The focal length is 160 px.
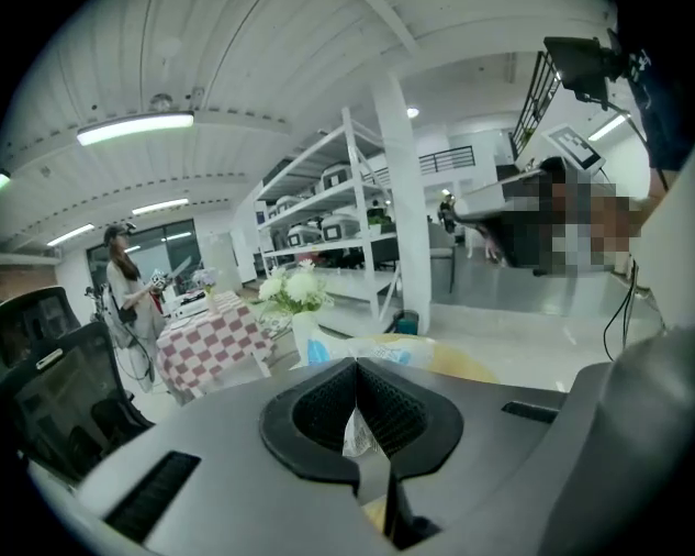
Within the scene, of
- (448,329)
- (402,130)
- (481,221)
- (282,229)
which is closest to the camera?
(481,221)

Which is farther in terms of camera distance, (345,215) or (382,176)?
(382,176)

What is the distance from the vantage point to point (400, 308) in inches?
71.46

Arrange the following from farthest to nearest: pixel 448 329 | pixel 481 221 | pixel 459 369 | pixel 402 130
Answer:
pixel 448 329
pixel 402 130
pixel 459 369
pixel 481 221

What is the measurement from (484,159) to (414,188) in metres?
6.376

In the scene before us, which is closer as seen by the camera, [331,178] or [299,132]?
[331,178]

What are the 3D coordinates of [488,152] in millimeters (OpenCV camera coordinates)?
(5079, -4594, 4016)

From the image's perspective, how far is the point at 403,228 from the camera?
1410 millimetres

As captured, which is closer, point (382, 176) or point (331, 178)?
point (331, 178)

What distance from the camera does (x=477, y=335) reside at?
1321mm

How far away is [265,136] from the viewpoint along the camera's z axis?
2.041 m

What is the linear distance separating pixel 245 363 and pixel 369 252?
5.841 ft

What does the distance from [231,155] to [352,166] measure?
278.4cm

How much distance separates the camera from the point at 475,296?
1489mm

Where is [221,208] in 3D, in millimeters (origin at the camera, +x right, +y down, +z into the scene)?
(-3706, -2032, 4012)

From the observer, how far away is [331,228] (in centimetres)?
158.1

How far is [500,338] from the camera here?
116.4 cm

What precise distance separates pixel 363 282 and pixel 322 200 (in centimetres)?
85.2

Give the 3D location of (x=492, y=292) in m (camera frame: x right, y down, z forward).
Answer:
(1.566, 0.164, 1.452)

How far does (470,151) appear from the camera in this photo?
444.6 centimetres

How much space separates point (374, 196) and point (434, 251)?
2.976 feet

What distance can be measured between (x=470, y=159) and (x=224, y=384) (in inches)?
341.91

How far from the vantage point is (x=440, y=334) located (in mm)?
1502
